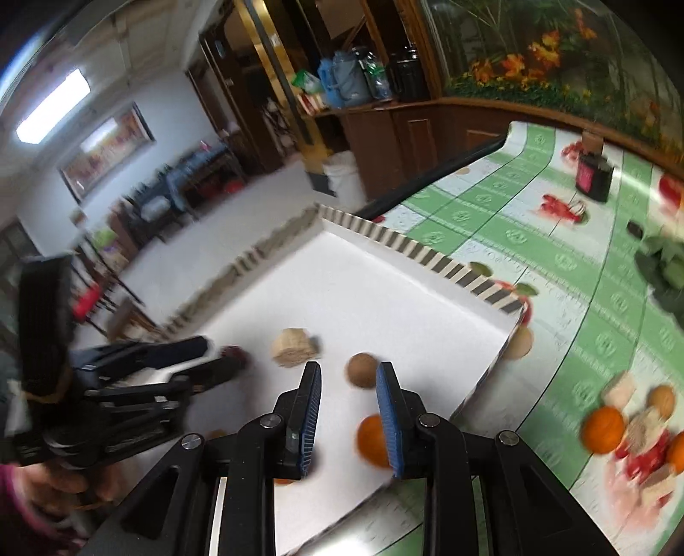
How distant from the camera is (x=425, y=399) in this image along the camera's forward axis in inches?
5.97

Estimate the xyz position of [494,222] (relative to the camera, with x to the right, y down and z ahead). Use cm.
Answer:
(16.1, -8.8, 23.9)

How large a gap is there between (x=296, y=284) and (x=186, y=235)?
3.434 meters

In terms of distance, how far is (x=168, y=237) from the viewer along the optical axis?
3.164 metres

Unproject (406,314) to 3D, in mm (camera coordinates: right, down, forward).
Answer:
(47, 8, 194)

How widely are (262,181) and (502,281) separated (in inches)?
139.86

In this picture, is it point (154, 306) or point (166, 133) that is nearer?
point (154, 306)

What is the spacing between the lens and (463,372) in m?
0.155

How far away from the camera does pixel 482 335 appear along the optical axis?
165 mm

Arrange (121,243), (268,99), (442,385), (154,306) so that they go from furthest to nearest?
1. (268,99)
2. (121,243)
3. (154,306)
4. (442,385)

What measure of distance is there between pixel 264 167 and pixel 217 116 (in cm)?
171.3

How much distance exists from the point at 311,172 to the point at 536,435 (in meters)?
2.408

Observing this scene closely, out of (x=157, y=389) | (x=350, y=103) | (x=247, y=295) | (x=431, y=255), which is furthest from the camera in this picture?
(x=350, y=103)

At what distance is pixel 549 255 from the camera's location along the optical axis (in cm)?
18.9

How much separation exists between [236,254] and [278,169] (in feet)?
6.580

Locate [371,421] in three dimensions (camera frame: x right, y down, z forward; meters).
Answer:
(0.014, 0.061, 0.128)

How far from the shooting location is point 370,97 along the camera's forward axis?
1.132 meters

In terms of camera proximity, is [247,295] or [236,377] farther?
[247,295]

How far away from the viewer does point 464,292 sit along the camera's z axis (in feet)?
0.566

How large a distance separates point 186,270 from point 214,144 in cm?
301.8

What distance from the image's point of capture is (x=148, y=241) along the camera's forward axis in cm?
316.2

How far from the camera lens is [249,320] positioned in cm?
23.6

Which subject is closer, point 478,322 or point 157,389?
point 157,389
